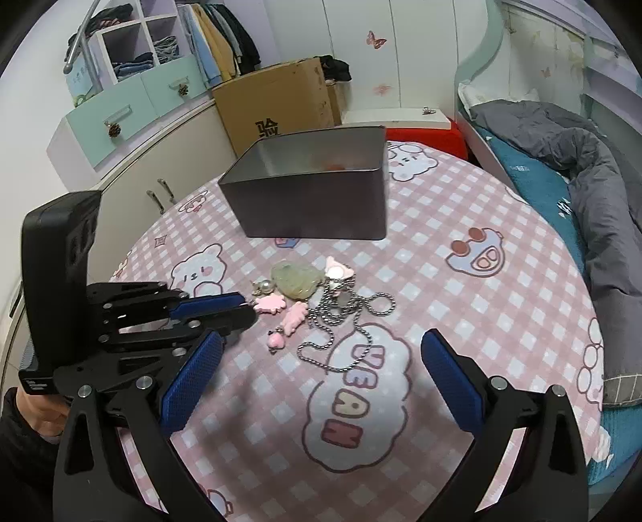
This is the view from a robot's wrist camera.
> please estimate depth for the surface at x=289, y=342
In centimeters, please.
~16.5 cm
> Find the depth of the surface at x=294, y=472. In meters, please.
~0.105 m
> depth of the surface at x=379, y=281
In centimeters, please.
~18.2 cm
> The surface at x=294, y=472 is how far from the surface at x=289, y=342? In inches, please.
~3.5 in
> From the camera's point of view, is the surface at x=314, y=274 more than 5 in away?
yes
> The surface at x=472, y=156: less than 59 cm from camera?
no
